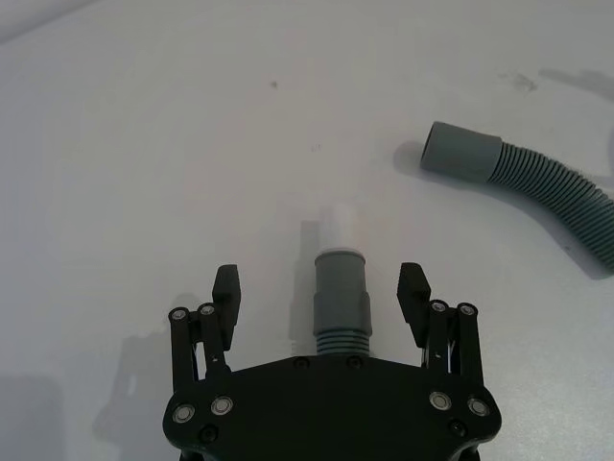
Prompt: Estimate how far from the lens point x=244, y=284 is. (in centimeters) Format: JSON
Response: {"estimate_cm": 21.6}

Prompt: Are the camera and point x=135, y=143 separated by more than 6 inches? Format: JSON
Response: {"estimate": true}

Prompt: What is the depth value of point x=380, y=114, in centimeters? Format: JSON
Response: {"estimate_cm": 26.8}

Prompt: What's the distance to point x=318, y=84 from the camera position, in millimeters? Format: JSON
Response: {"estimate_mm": 282}

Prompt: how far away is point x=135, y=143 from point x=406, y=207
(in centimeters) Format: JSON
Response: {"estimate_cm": 18.7}

